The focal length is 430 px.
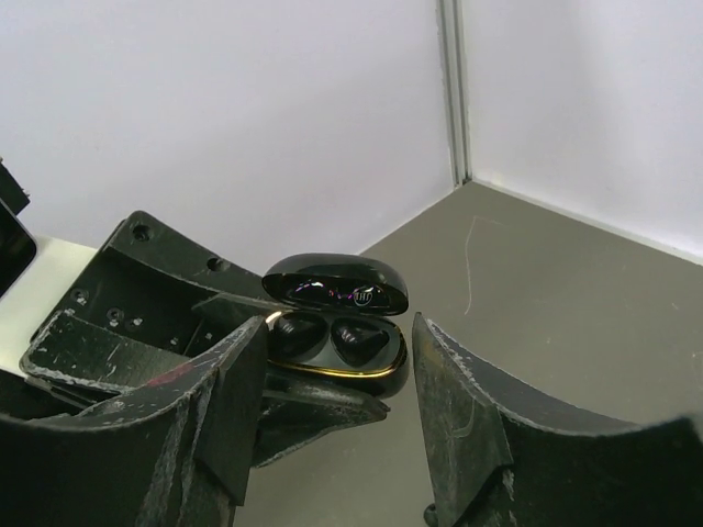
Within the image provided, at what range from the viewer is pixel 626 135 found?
2.003ft

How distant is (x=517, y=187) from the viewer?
2.698 ft

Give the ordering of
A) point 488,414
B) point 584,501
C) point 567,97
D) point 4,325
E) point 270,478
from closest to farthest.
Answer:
1. point 584,501
2. point 488,414
3. point 4,325
4. point 270,478
5. point 567,97

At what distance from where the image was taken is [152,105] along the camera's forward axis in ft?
1.724

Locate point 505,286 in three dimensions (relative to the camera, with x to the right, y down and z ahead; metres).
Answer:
(0.232, 0.028, 0.644)

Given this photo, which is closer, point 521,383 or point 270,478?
point 521,383

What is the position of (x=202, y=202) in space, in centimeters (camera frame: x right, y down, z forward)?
(-21.4, -9.3, 61.7)

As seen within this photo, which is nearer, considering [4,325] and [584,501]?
[584,501]

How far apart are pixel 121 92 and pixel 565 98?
62.1cm

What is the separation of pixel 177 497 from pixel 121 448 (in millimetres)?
23

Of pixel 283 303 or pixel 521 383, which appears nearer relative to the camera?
pixel 521 383

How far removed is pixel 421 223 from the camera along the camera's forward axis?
0.811 meters

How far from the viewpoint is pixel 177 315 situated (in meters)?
0.186

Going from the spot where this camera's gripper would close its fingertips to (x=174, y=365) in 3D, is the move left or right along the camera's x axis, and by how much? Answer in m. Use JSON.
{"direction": "left", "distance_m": 0.061}

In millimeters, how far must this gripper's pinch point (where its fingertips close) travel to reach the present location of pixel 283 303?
25

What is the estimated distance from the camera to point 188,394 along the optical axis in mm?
81

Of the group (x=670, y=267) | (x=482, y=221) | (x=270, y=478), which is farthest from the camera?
(x=482, y=221)

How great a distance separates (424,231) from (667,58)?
41.5 cm

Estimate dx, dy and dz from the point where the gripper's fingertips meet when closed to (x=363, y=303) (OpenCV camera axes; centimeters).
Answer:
(0.8, -0.8, -0.5)

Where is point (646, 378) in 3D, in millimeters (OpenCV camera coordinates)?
(338, 127, 487)

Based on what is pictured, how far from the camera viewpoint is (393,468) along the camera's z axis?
476 millimetres

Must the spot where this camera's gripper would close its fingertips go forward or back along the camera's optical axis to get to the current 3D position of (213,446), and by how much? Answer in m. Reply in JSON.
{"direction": "back", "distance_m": 0.063}

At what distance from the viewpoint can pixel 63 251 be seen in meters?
0.176

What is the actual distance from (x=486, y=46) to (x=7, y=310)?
30.18 inches

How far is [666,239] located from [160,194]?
731 millimetres

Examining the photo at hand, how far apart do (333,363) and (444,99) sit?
0.776m

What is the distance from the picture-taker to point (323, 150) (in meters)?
0.702
